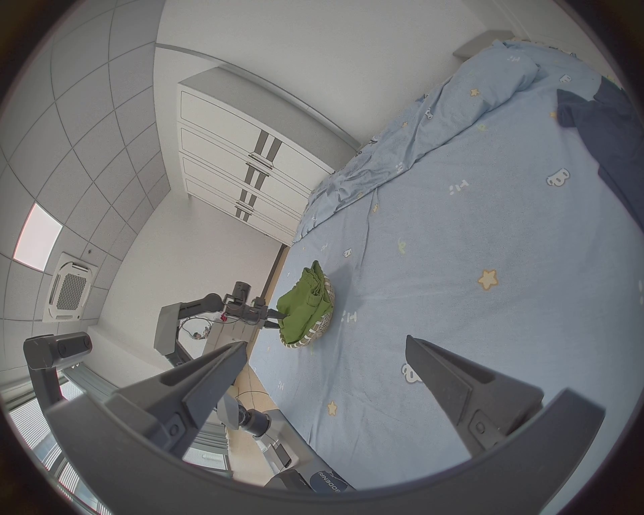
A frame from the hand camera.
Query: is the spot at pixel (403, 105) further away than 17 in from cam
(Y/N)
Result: Y
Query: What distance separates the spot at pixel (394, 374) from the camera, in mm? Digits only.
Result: 275
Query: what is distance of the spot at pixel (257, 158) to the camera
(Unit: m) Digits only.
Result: 1.330
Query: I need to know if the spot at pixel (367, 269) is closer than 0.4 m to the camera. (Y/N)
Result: N
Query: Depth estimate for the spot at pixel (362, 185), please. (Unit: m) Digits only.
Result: 0.723
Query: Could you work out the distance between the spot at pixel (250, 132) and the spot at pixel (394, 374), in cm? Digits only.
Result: 160.7
